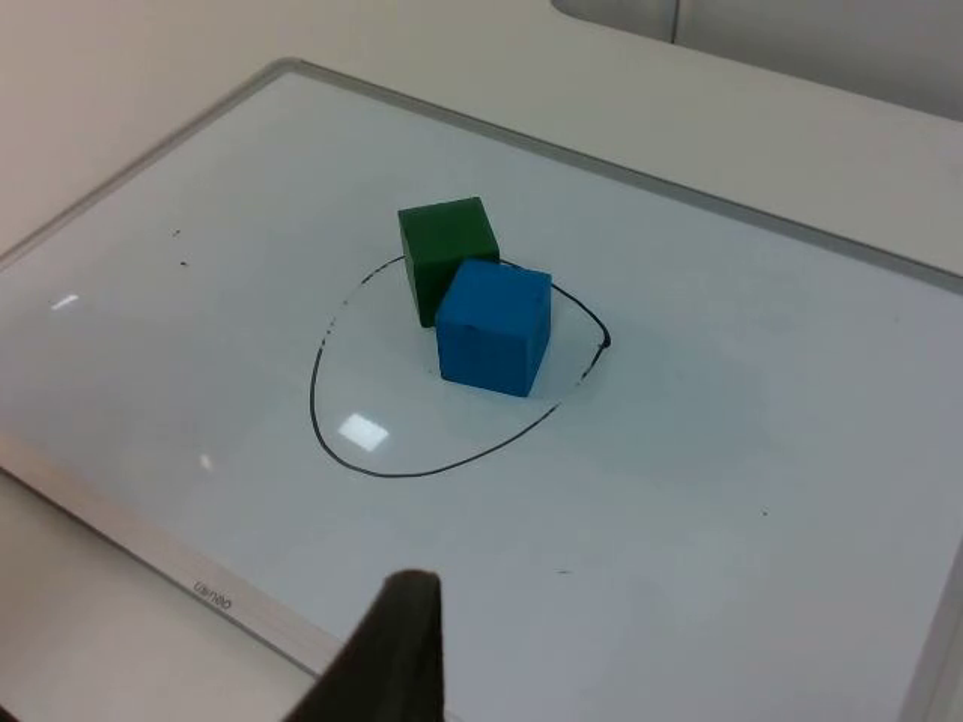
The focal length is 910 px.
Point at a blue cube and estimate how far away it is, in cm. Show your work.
Location: (492, 322)
Edges: (480, 386), (505, 267)
Span in the image = sqrt((505 - 480)**2 + (386 - 267)**2) = 122 px
Real span ~ 6.5 cm
Distance from the camera = focal length * real span / span in the image = 910 * 6.5 / 122 = 48.5 cm
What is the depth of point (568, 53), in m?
0.722
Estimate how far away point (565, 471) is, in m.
0.463
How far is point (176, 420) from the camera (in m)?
0.503
